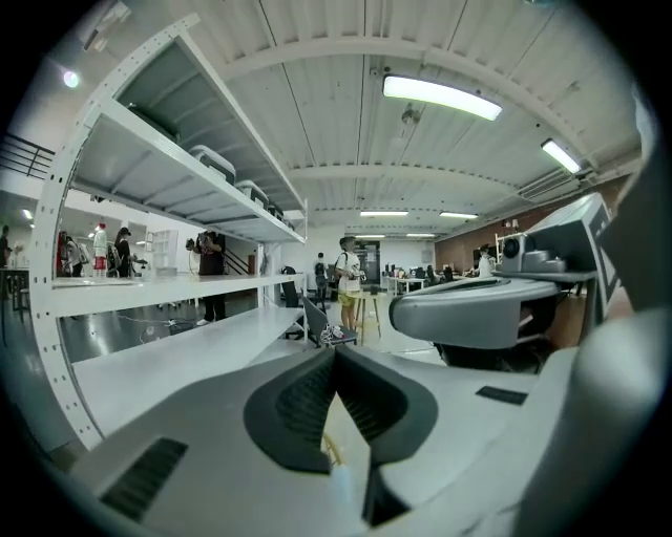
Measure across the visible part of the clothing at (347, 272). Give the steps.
Physical size ≈ 64.2 cm
Endpoints: (347, 252), (347, 292)
Size in pixels = 292 - 252 = 40 px
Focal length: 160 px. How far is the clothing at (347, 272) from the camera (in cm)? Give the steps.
Distance from the camera = focal length · physical size / size in pixels = 160 · 64.2 / 40 = 256.8 cm
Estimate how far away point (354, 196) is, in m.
3.77
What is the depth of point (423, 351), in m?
1.77
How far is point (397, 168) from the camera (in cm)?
245.6
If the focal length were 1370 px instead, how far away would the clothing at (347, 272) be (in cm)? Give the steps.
Distance from the camera = focal length · physical size / size in pixels = 1370 · 64.2 / 40 = 2198.8 cm
